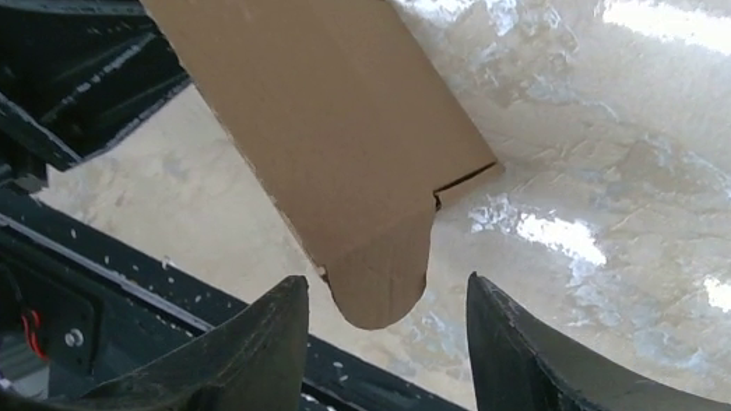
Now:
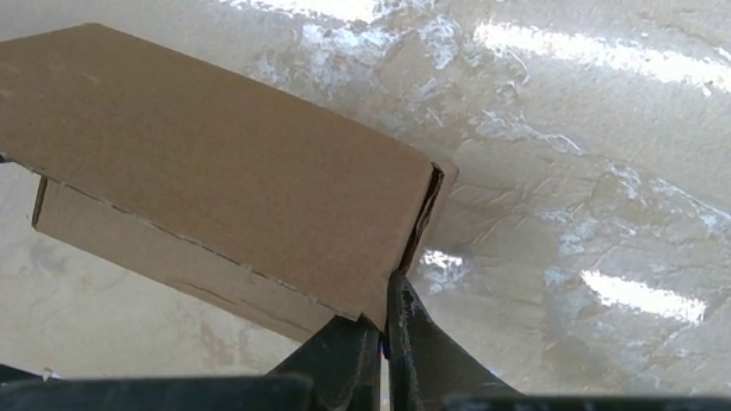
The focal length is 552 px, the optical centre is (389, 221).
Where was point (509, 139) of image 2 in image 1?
[555, 102]
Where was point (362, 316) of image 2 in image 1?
on the gripper
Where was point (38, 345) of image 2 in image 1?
[161, 237]
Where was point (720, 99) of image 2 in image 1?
out of view
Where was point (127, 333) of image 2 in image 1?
[228, 235]
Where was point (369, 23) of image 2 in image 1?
out of view
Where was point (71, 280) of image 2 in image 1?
[191, 187]
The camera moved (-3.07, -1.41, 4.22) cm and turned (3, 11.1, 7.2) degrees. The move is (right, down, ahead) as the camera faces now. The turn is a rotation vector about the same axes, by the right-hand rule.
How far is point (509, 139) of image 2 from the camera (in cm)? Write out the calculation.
Match in image 1: (555, 102)
Lens distortion: small
With the camera's turn undone = (555, 102) rotated by (-3, -11.1, -7.2) degrees = (429, 123)
Shift in x = 429 − 509 = -80 px
Pixels from centre = 429 − 389 = 40 px
Depth = (focal length × move right − pixels from centre × move ahead) ÷ shift = (552 × (-3.07) − 40 × 4.22) ÷ (-80) = (-1694.64 − 168.8) ÷ (-80) = -1863.44 ÷ (-80) = 23.3 cm
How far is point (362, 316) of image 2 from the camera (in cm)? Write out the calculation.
Match in image 1: it moves with the camera, so can't triangulate
Depth ≈ 10.8 cm
